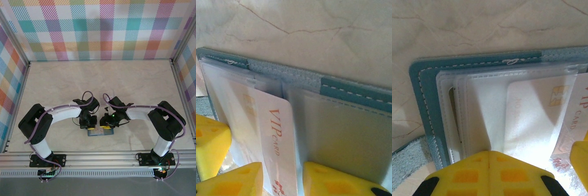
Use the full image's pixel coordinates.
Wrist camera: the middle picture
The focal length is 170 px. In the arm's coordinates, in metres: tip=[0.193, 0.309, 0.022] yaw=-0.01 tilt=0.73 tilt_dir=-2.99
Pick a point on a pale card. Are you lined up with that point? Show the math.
Pale card: at (278, 136)
Where the gripper would land, going straight down: (285, 167)
Error right in the image ≈ -0.005 m
Error up in the image ≈ 0.020 m
Image right, in the arm's axes = (cos(yaw), sin(yaw)) = (cos(-0.01), sin(-0.01)) = (1.000, -0.010)
Image up, in the arm's axes = (-sin(yaw), cos(yaw)) = (0.010, 1.000)
Move = error right × image right + error up × image up = -0.005 × (1.000, -0.010) + 0.020 × (0.010, 1.000) = (-0.005, 0.020) m
Target = tip + move = (0.193, 0.309) + (-0.005, 0.020) = (0.188, 0.329) m
Length of the move = √((-0.005)² + 0.020²) = 0.021 m
Lined up (within 0.02 m)? 0.021 ≥ 0.02, so no
